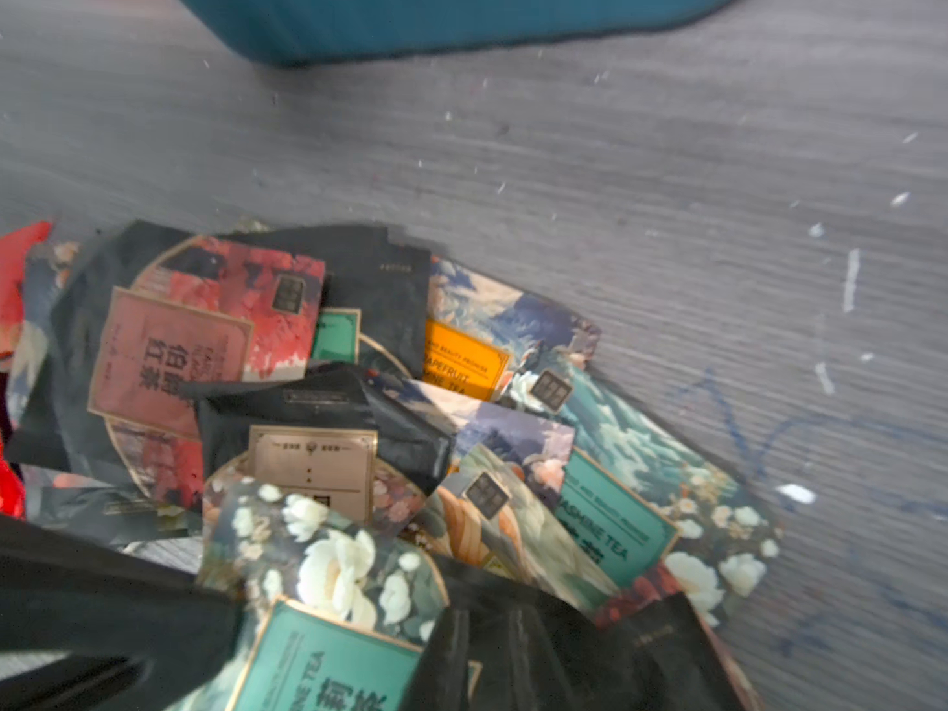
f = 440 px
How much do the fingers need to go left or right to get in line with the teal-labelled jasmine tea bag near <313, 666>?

4.0 cm left

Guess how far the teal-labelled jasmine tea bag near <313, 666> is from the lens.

approx. 9.1 cm

